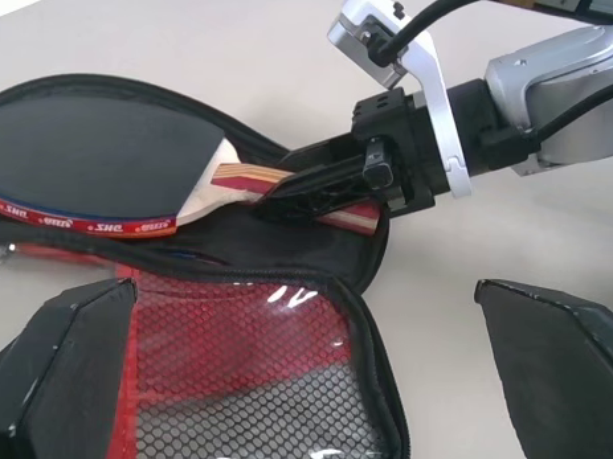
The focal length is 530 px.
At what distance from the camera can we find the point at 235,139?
360mm

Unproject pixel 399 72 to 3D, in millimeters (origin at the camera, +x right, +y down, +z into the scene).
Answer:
(42, -72, 246)

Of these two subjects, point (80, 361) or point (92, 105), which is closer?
point (80, 361)

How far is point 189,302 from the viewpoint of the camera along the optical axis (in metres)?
0.238

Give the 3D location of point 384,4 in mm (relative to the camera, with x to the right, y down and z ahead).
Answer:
(34, -99, 235)

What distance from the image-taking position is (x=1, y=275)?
24.6 cm

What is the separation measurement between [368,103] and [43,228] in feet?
0.587

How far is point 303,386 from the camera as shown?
0.732ft

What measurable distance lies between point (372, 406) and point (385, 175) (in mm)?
105

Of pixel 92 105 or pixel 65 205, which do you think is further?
pixel 92 105

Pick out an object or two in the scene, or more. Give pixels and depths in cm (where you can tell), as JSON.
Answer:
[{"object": "open case", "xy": [280, 381], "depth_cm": 22.2}, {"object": "paddle", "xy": [94, 156]}]

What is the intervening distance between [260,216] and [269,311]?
0.070 m

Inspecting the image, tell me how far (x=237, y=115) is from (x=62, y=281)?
0.641ft

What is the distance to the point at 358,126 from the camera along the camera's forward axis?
26.4 cm

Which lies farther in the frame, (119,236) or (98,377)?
(119,236)

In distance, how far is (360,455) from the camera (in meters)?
0.204

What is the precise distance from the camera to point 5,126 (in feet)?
1.019

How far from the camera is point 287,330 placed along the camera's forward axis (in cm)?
24.0
